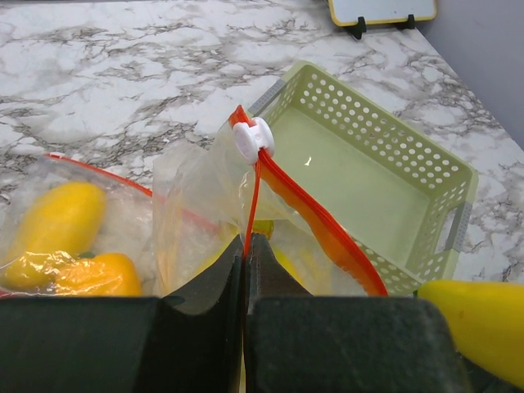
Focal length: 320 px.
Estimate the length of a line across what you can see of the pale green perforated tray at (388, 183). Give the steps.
Actual size ≈ 31.4 cm
Edge pixels: (291, 69), (456, 260)
Size in pixels = √((456 - 291)² + (260 - 69)²) = 252 px
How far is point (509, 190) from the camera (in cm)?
55.8
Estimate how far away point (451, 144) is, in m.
0.577
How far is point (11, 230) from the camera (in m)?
0.337
